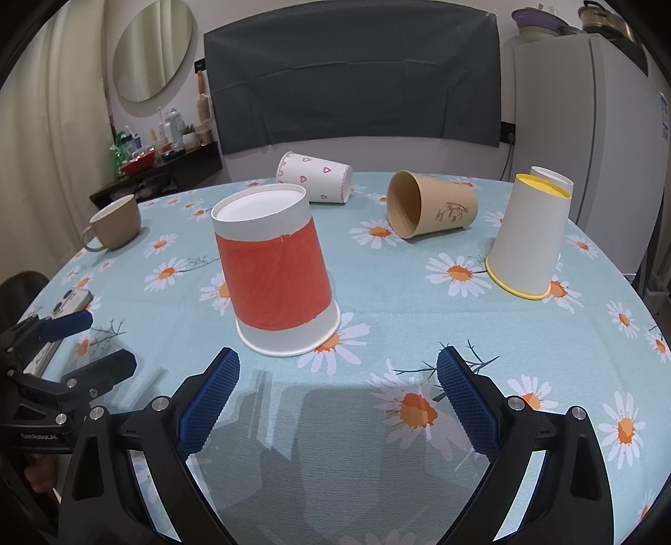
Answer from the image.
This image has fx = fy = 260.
### Would a depth camera at this viewpoint give the brown paper cup at [422, 205] a greater depth reading than the orange-banded white paper cup at [285, 309]?
yes

### Moving from the brown paper cup at [422, 205] to the orange-banded white paper cup at [285, 309], does the horizontal pixel coordinate increase?
no

### If a cursor that belongs on the orange-banded white paper cup at [285, 309] sat on the brown paper cup at [422, 205] instead, which way would it be off, left or right?
right

### If y counts upward from the bottom of the image, does max(y of the orange-banded white paper cup at [285, 309], y of the brown paper cup at [422, 205]) equal the y of the orange-banded white paper cup at [285, 309]?
no

